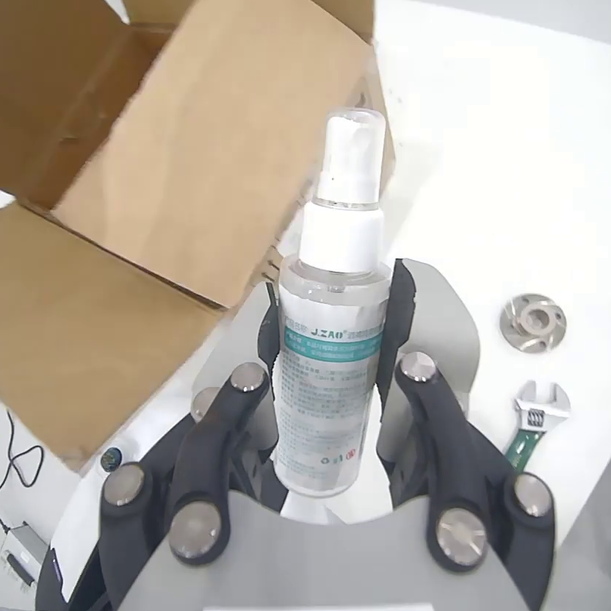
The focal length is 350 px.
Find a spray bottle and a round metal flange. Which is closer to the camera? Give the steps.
Spray bottle: at (335, 284), depth ≈ 10.7 cm
Round metal flange: at (534, 324), depth ≈ 32.3 cm
Depths: 10.7 < 32.3
Closer: spray bottle
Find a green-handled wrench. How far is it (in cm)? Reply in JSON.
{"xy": [537, 418], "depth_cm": 30.3}
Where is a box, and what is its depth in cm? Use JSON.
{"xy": [155, 150], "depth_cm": 22.8}
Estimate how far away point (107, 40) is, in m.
0.370
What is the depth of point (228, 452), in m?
0.069
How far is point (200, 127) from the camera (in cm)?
23.5
